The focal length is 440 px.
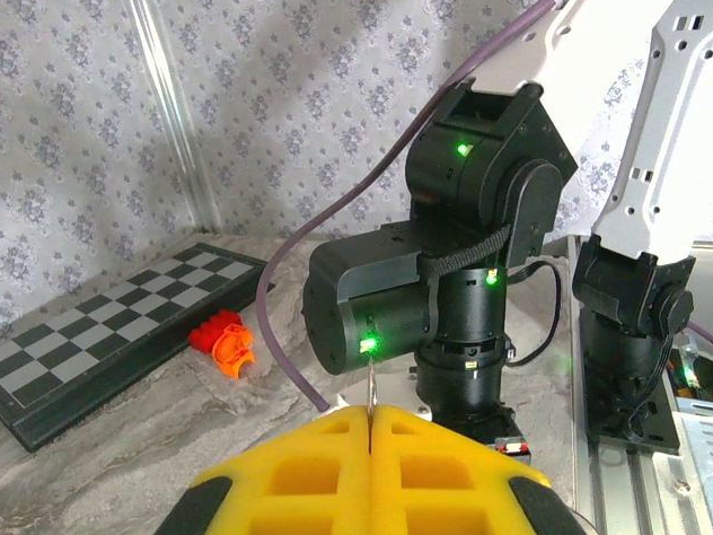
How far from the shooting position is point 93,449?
44.5cm

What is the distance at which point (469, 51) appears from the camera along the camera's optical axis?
64.6 centimetres

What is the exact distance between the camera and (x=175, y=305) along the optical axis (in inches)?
23.43

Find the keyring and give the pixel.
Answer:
(371, 391)

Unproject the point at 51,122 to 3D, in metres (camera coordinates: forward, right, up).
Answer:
(0.677, -0.468, 0.222)

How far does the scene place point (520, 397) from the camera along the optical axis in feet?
1.428

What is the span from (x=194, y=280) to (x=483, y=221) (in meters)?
0.523

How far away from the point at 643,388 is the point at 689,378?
6.7 cm

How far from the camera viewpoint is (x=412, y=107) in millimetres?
717

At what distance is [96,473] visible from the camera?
0.420 metres

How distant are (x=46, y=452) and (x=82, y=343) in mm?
132

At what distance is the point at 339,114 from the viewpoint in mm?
768

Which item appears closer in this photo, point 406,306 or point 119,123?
point 406,306

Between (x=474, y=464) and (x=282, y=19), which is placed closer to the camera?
(x=474, y=464)

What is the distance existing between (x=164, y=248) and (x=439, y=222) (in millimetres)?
766

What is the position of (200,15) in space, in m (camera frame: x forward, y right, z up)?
(0.770, -0.273, 0.441)

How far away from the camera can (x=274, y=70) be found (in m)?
0.772

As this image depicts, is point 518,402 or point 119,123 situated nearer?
point 518,402
